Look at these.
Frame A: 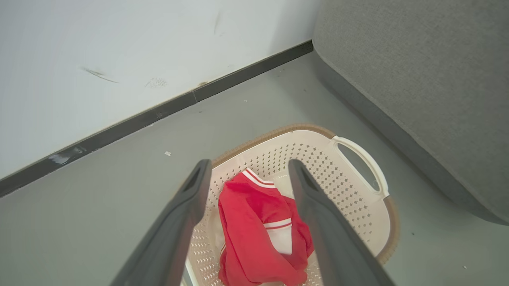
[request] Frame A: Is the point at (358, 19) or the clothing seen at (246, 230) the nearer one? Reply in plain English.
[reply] The clothing seen at (246, 230) is closer to the camera.
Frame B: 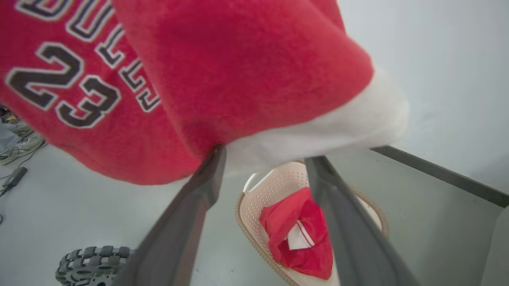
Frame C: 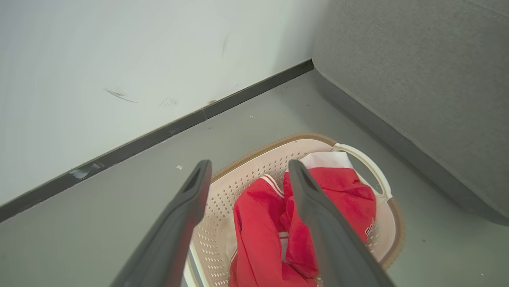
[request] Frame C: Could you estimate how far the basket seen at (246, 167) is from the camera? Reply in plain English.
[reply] 32.4 centimetres.
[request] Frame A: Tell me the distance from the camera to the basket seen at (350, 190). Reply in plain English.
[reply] Maybe 31.5 centimetres.
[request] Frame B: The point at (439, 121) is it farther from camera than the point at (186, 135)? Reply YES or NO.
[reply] YES
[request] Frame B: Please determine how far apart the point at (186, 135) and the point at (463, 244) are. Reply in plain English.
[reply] It comes to 67.3 centimetres.
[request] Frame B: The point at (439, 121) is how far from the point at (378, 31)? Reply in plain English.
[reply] ~26.0 centimetres
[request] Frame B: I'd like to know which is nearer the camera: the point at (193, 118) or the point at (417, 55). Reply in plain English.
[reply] That's the point at (193, 118).
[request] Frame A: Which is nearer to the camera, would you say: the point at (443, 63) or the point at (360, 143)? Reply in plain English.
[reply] The point at (443, 63) sits closer.
